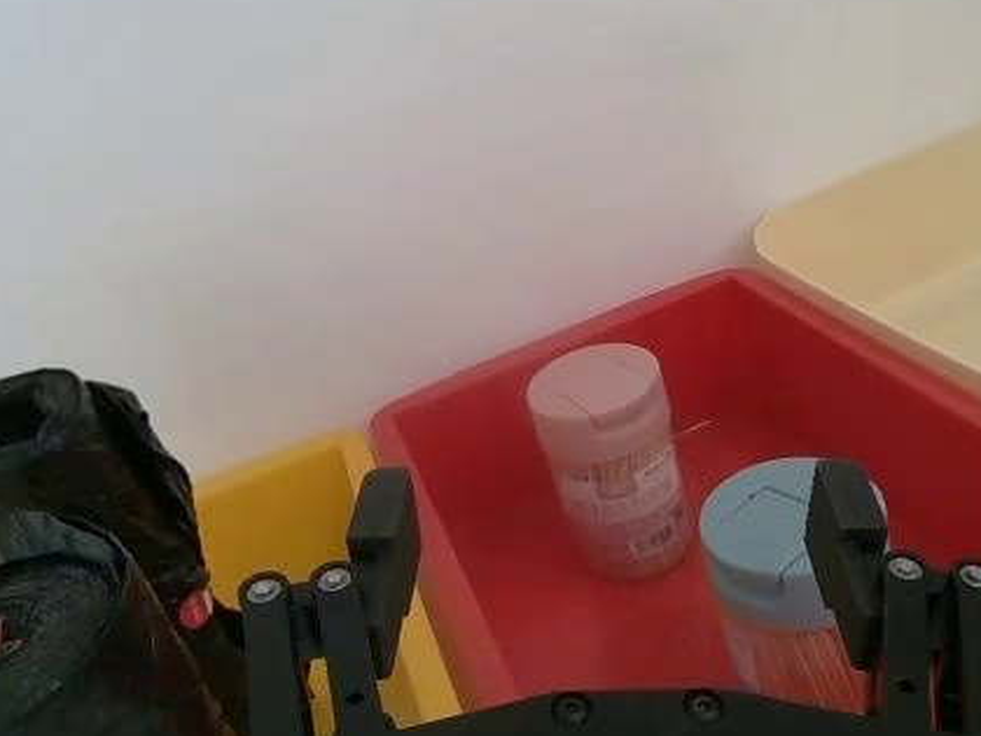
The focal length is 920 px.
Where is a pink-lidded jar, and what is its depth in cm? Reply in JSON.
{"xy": [601, 412], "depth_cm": 32.7}
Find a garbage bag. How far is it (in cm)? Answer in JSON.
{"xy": [36, 718], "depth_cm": 13.4}
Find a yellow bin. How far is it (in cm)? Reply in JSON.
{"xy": [274, 512], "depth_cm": 37.7}
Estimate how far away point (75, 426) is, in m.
0.226
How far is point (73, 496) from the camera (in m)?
0.226
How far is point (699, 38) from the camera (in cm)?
40.4
